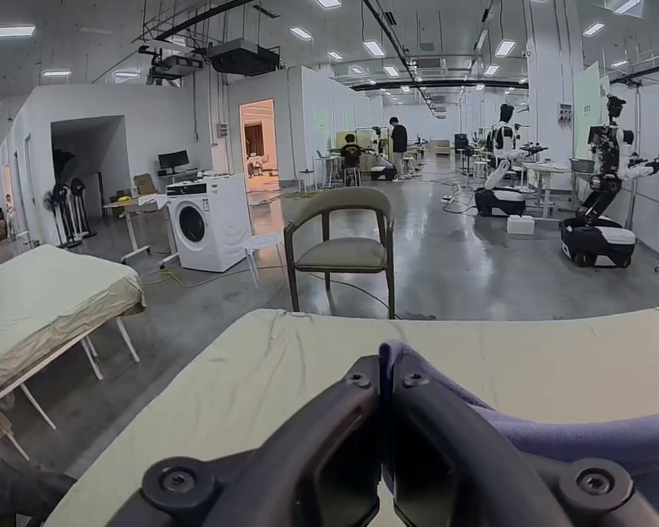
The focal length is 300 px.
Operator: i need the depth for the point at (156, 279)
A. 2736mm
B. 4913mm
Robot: A. 2736mm
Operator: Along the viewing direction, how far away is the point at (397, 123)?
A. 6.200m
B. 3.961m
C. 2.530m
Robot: A. 6.200m
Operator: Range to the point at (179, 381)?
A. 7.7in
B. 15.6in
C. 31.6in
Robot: C. 31.6in
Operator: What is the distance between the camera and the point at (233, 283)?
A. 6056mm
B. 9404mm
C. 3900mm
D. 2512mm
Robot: D. 2512mm
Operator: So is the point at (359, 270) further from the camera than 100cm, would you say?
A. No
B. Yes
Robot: B. Yes
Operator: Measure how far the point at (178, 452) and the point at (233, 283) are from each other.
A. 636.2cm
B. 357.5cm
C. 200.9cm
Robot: C. 200.9cm
